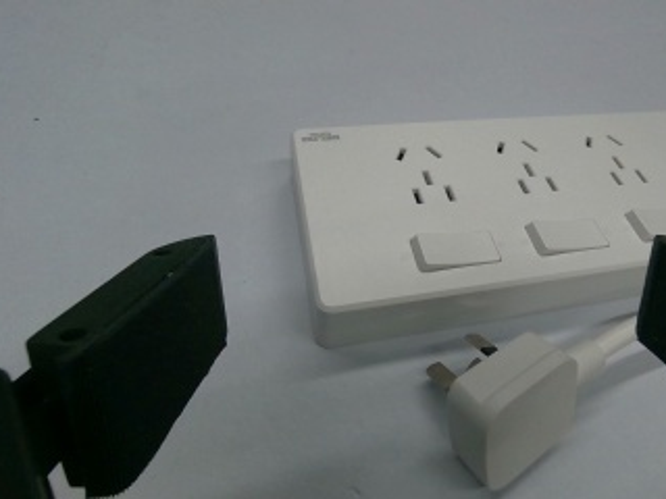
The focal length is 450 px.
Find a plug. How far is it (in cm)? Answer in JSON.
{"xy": [513, 391], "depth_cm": 11.6}
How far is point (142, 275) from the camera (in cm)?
7.6
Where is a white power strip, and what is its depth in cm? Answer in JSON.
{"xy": [479, 221], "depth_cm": 16.5}
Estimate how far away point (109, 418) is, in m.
0.06
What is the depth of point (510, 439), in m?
0.12
